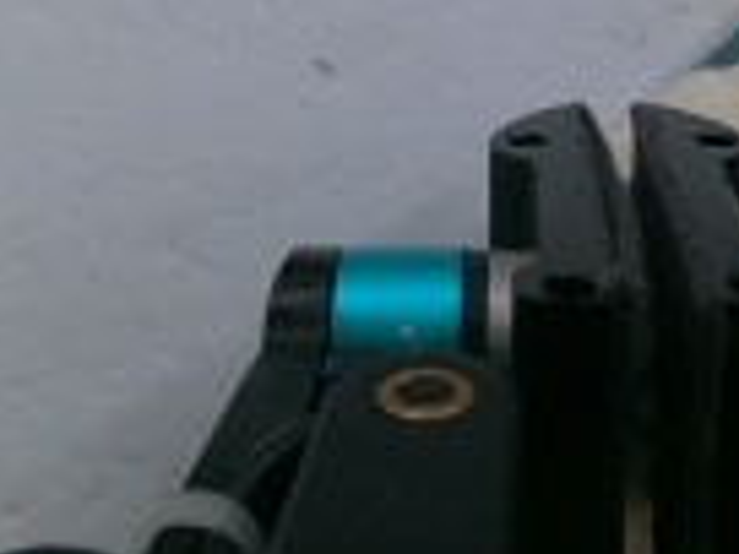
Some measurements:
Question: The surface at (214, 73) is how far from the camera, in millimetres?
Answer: 128 mm

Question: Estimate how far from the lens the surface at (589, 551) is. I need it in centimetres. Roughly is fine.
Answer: 8 cm

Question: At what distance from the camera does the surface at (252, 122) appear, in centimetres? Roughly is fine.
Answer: 13 cm

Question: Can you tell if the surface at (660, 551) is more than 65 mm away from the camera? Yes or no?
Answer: Yes

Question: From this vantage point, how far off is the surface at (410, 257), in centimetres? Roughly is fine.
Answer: 9 cm

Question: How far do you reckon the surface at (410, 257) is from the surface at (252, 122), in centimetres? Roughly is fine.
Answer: 4 cm

